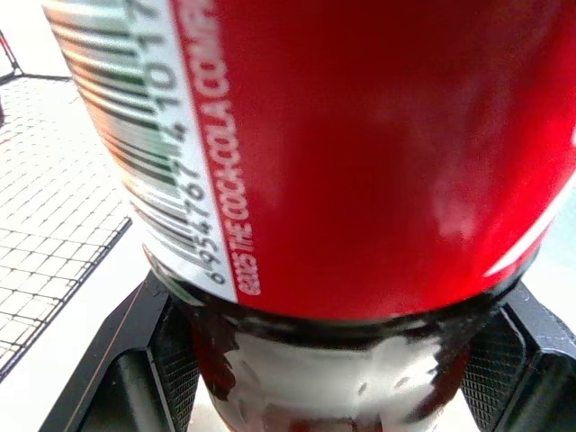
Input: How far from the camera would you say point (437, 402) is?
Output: approx. 6.8 cm
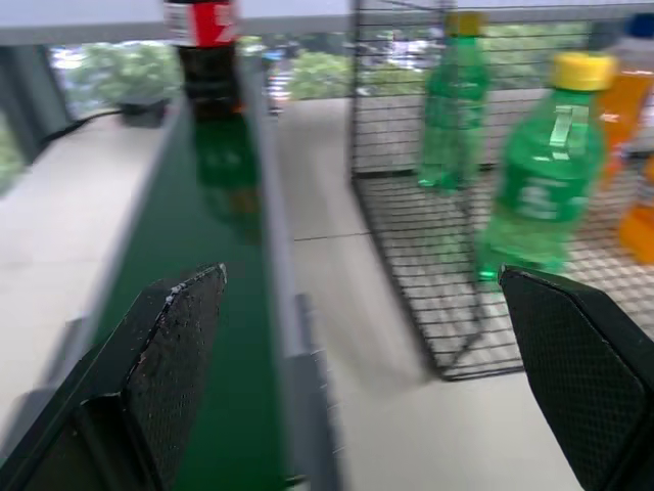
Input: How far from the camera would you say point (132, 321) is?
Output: approx. 6.7 cm
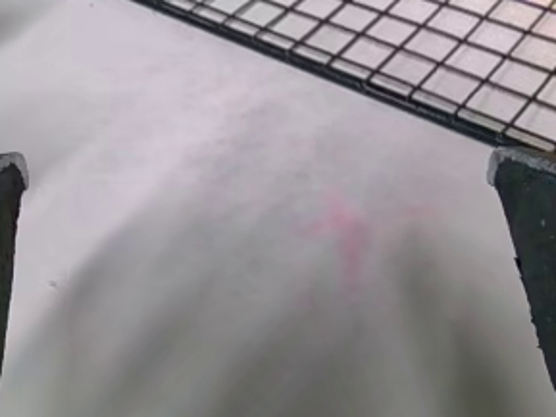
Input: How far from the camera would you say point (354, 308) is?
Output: approx. 15.9 cm
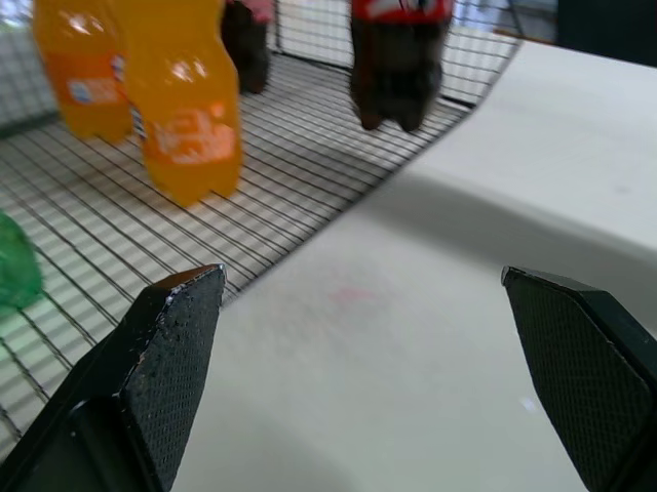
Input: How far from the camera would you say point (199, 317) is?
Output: approx. 8.5 cm
